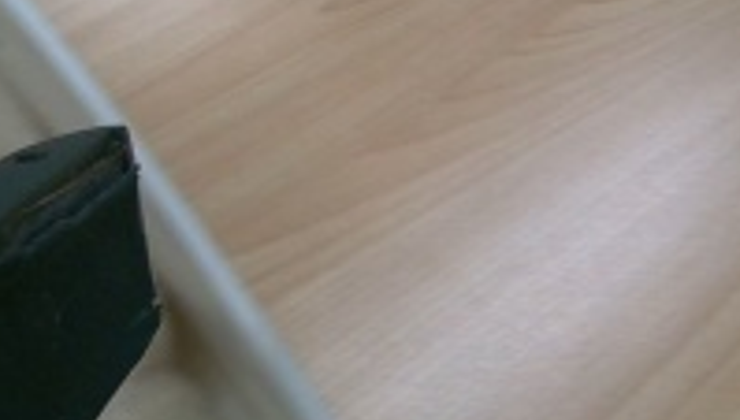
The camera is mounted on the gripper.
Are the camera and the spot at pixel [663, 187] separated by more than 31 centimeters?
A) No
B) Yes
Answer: A
